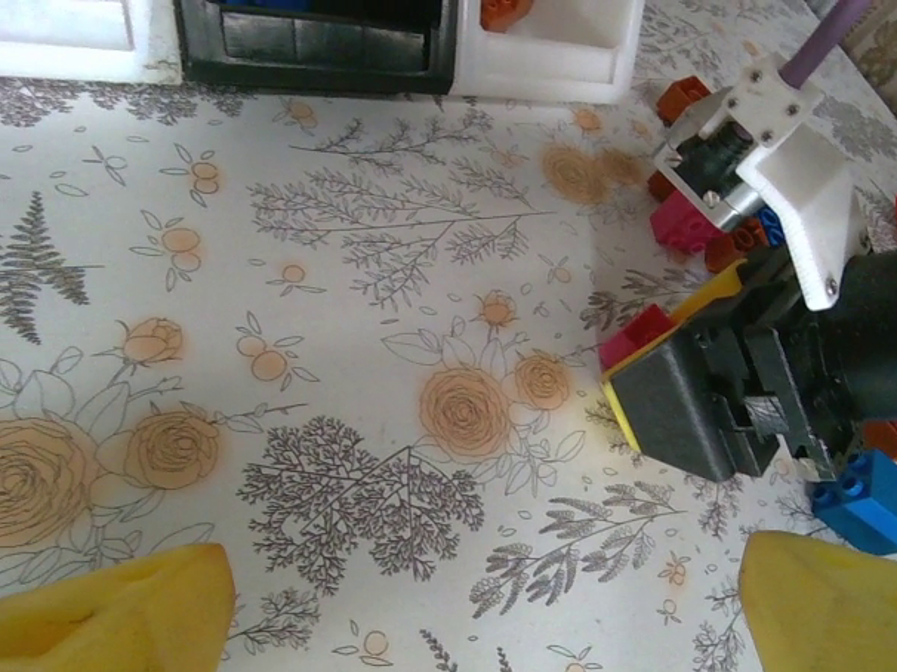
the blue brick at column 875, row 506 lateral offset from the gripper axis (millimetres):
right by 182
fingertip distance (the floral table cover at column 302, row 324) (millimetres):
154
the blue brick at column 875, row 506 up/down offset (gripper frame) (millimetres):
down by 105
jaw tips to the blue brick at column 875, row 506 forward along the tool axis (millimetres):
137
